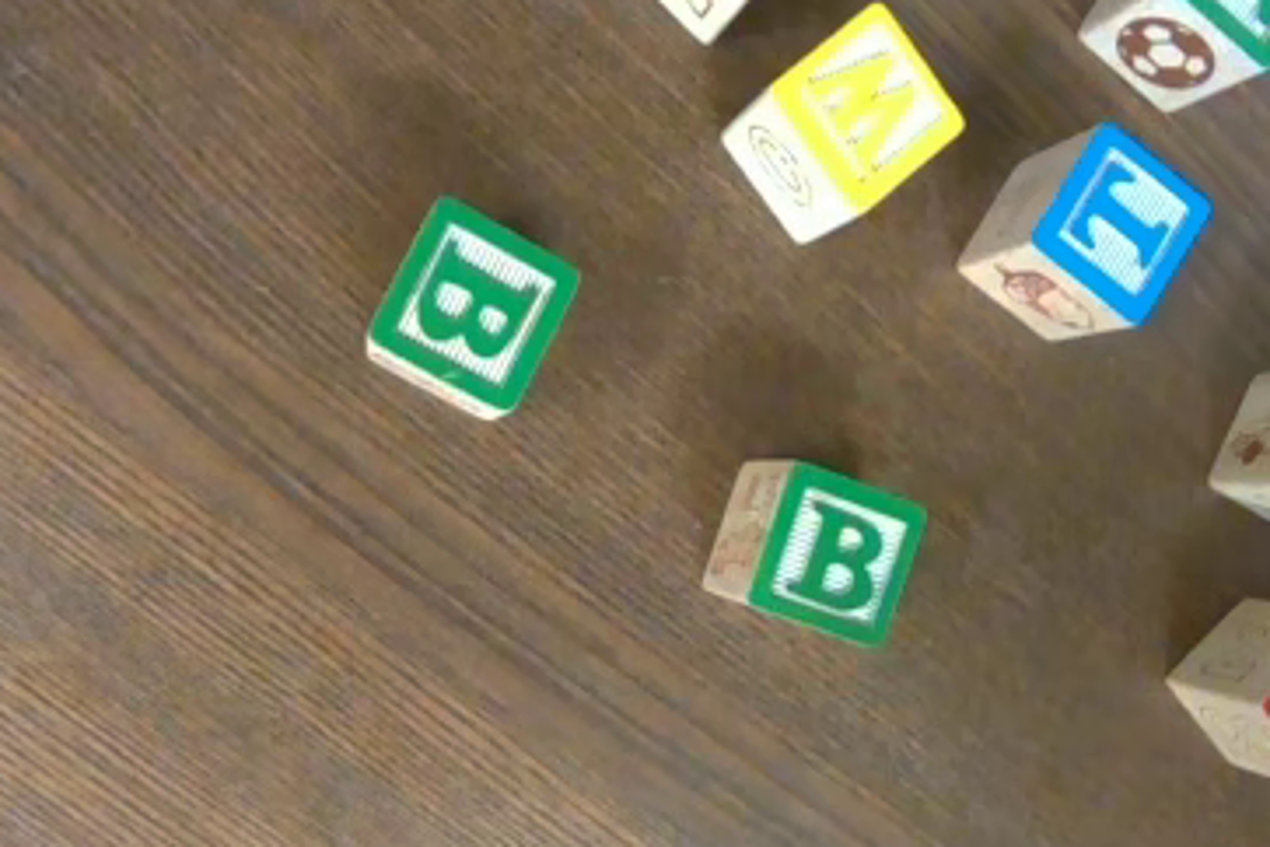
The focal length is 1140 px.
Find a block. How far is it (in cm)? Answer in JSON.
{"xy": [851, 120], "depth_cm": 21.6}
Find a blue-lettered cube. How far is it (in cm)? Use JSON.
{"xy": [1093, 225], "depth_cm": 22.5}
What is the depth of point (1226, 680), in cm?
25.4
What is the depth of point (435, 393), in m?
0.233
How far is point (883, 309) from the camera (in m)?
0.251
